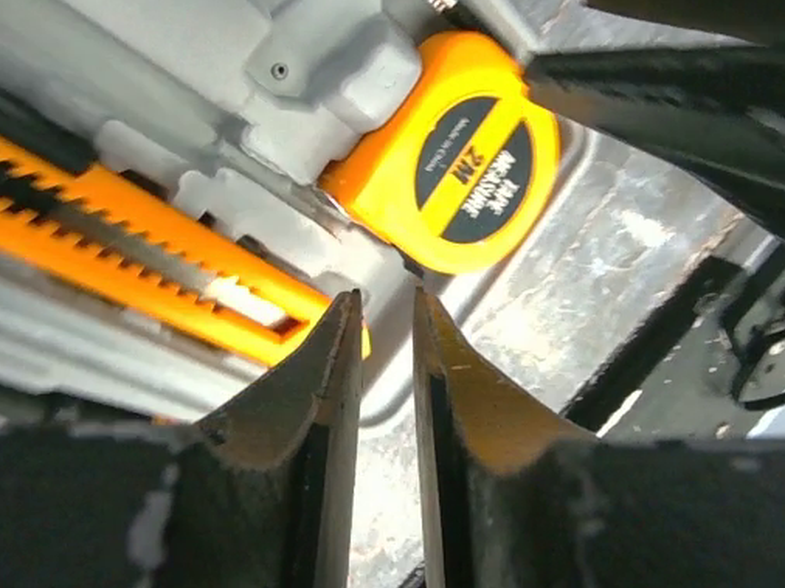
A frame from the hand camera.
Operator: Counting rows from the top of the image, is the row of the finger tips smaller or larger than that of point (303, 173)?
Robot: Larger
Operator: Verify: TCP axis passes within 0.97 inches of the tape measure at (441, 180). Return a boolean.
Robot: True
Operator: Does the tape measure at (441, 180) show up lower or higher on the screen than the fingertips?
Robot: Higher
